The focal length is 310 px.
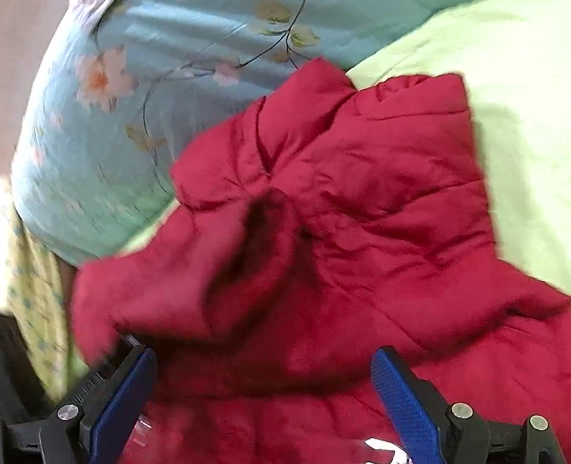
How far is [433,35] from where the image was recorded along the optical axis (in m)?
0.264

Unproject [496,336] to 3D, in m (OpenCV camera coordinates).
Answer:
(0.110, 0.050, 0.124)

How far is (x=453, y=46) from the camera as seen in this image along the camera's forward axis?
0.246 m

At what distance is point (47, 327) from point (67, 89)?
0.572 meters

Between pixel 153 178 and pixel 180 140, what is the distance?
9.6cm

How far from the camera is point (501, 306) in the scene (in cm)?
12.1

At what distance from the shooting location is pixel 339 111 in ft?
0.951

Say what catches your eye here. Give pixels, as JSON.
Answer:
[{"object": "jacket", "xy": [380, 222]}]

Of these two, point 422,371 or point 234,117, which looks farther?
point 234,117

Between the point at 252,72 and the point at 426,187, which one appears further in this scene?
the point at 252,72

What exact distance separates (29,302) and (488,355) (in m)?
0.850

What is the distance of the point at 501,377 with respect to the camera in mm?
107

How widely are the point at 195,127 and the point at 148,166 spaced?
0.368 feet

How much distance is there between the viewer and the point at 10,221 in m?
0.587

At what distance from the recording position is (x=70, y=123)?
39.4cm

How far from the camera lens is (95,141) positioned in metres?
0.422

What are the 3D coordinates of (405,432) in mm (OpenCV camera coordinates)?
(39, 60, 75)

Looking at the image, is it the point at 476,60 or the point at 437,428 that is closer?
the point at 437,428
